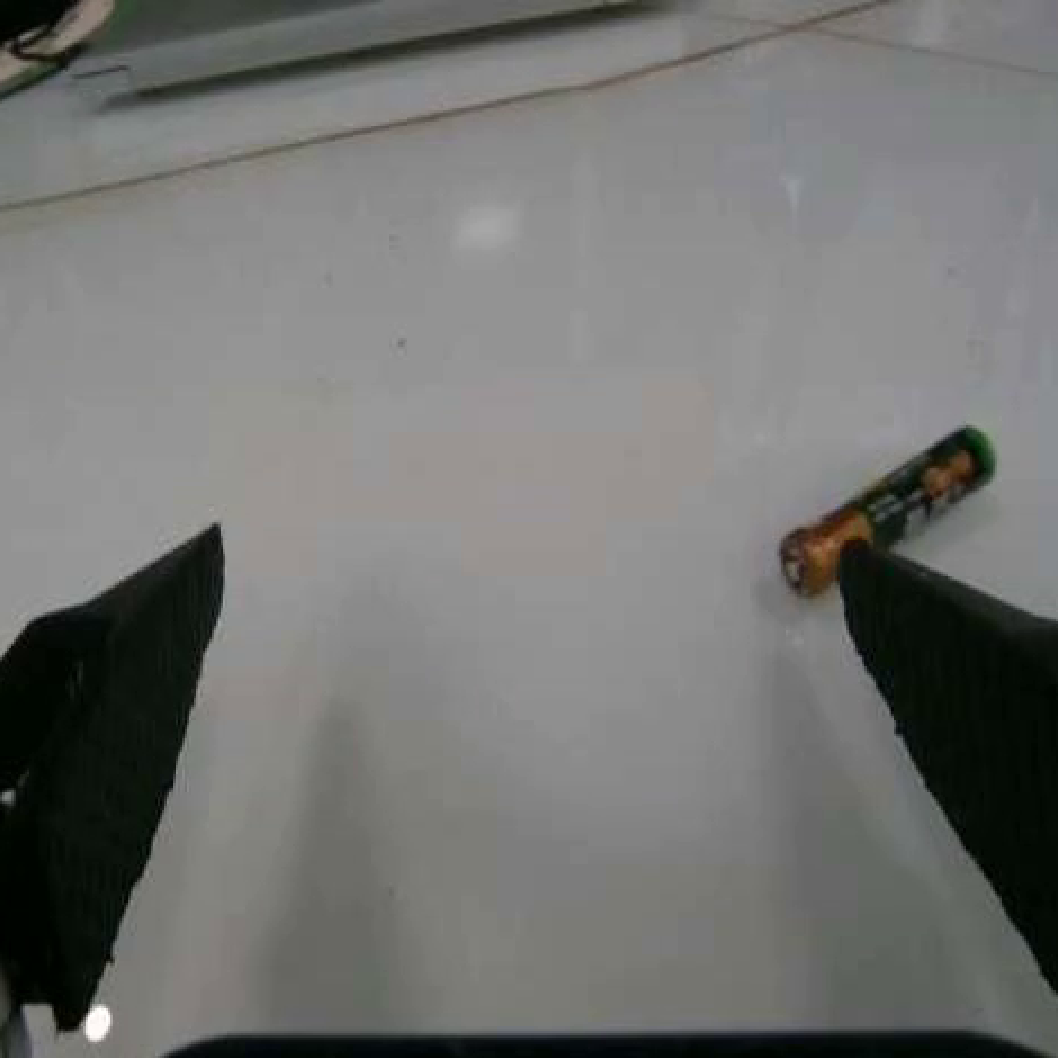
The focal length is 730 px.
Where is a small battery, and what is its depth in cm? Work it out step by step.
Location: (885, 512)
Edges: (784, 576), (990, 448)
Size in pixels = √((990 - 784)² + (576 - 448)²) = 243 px
Physical size ≈ 4.2 cm
Depth = focal length × physical size / size in pixels = 730 × 4.2 / 243 = 12.6 cm
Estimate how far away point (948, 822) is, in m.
0.105
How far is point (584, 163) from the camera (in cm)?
24.3
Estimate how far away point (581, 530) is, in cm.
15.0
